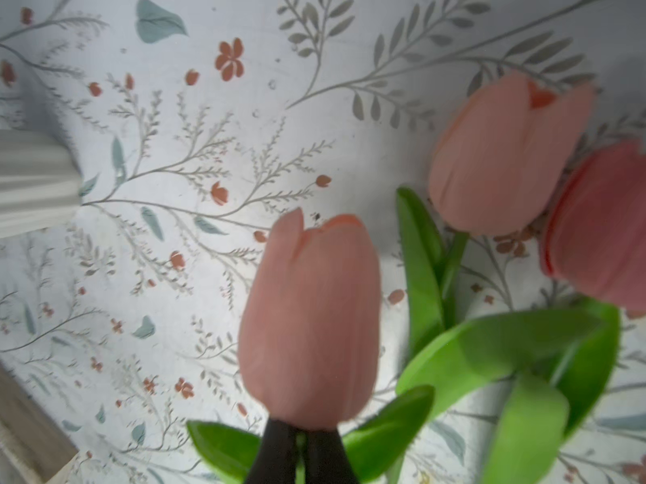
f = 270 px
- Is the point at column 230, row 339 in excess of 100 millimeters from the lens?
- Yep
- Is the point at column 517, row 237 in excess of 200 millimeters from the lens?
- Nope
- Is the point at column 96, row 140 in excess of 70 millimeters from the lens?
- Yep
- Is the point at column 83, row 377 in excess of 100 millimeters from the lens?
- Yep
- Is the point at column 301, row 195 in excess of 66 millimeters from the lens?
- Yep
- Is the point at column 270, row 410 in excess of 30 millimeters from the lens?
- Yep
